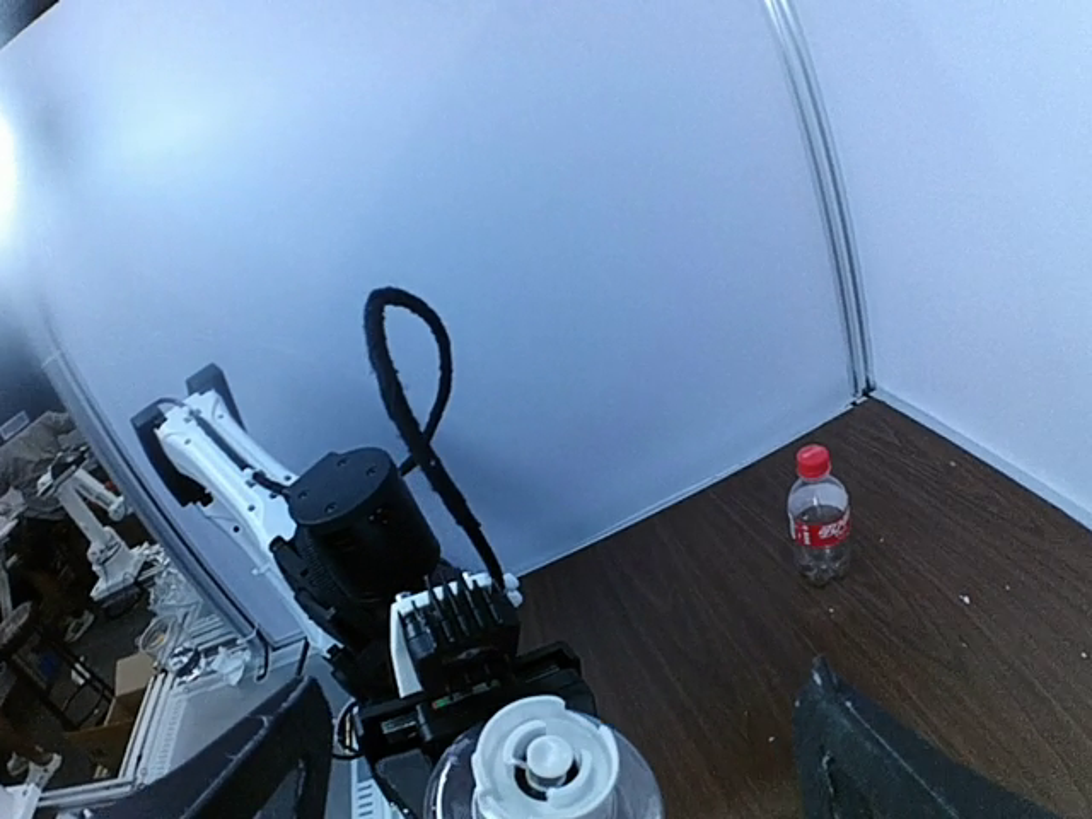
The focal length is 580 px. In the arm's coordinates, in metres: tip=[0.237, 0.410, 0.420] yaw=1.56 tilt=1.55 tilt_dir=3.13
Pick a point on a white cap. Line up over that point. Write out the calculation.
White cap: pixel (543, 763)
Where the gripper would land: (611, 786)
Error right in the picture ~ -0.012 m
Error up in the picture ~ 0.005 m
Picture right, in the arm's axes = (cos(yaw), sin(yaw)) = (cos(1.56), sin(1.56)) = (0.011, 1.000)
Picture up, in the arm's axes = (-sin(yaw), cos(yaw)) = (-1.000, 0.011)
Move = error right * picture right + error up * picture up = -0.012 * (0.011, 1.000) + 0.005 * (-1.000, 0.011) = (-0.005, -0.012) m
Target = tip + move = (0.237, 0.410) + (-0.005, -0.012) = (0.232, 0.398) m
Length of the move = sqrt((-0.005)**2 + (-0.012)**2) = 0.013 m
Lined up already (within 0.02 m)? 0.013 < 0.02, so yes
